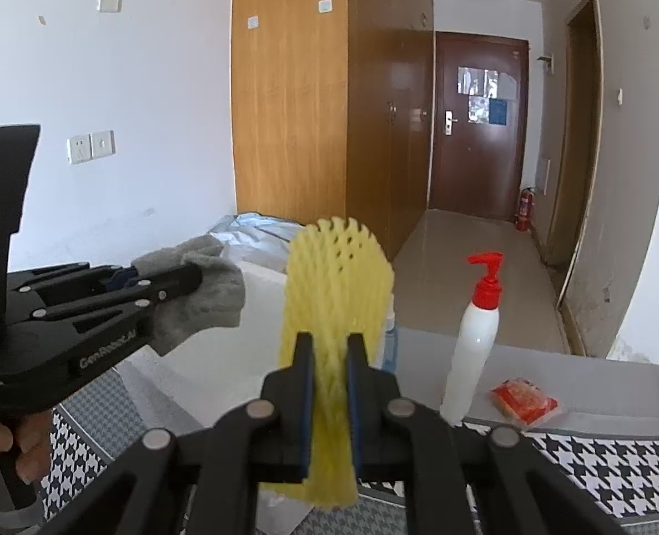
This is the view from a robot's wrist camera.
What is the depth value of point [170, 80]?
roughly 108.3 cm

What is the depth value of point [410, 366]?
roughly 44.2 cm

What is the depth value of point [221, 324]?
roughly 19.9 cm

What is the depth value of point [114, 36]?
roughly 78.9 cm

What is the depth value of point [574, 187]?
roughly 206.6 cm

